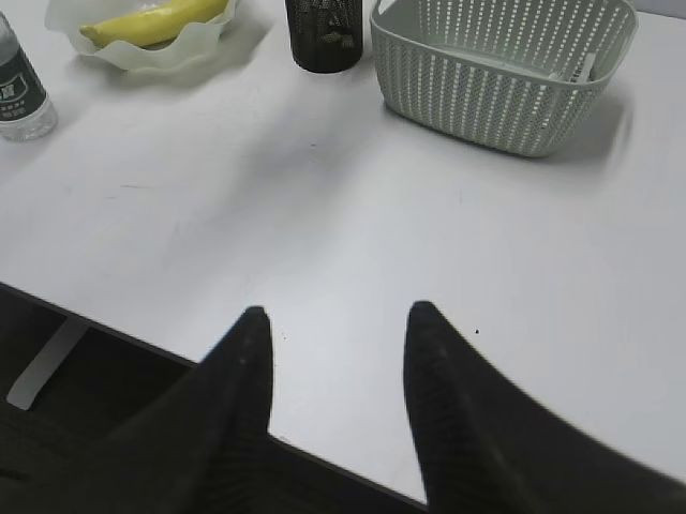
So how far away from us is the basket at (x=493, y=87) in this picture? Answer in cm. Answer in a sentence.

The camera is separated from the basket at (x=493, y=87) by 40.2 centimetres.

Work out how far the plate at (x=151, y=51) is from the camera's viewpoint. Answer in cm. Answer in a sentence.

Relative to the camera, the plate at (x=151, y=51) sits at a depth of 51.6 centimetres.

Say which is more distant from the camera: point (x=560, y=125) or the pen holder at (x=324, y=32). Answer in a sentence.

From the camera's viewpoint, the farther of point (x=560, y=125) and the pen holder at (x=324, y=32) is the pen holder at (x=324, y=32).

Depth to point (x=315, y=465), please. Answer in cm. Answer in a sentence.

The distance between the lens and point (x=315, y=465) is 33.1 centimetres.

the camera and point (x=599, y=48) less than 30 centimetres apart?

no

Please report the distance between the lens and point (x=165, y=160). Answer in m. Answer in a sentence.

From the viewpoint of this photo, point (x=165, y=160) is 0.469 metres away.

